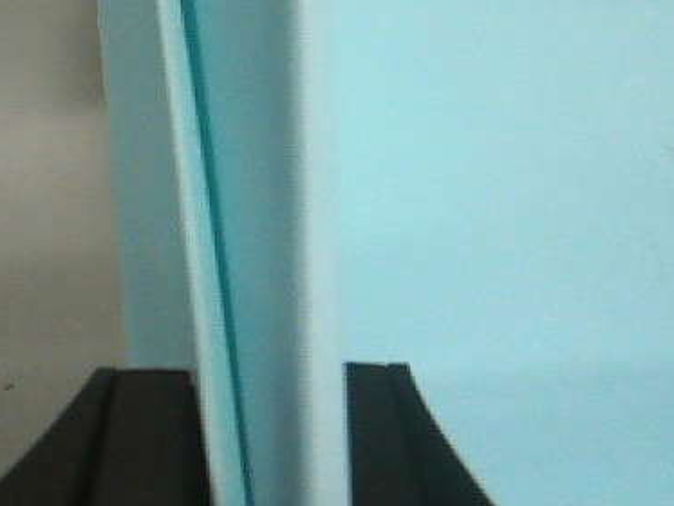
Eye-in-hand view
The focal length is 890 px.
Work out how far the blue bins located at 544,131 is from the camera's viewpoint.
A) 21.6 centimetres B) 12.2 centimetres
A
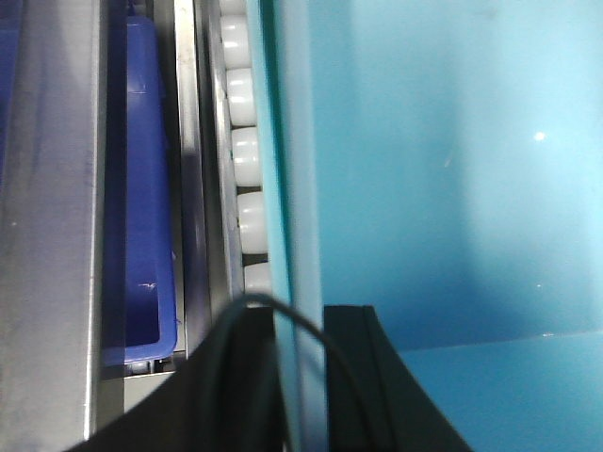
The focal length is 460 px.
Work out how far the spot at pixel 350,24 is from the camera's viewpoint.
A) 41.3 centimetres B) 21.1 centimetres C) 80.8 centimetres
B
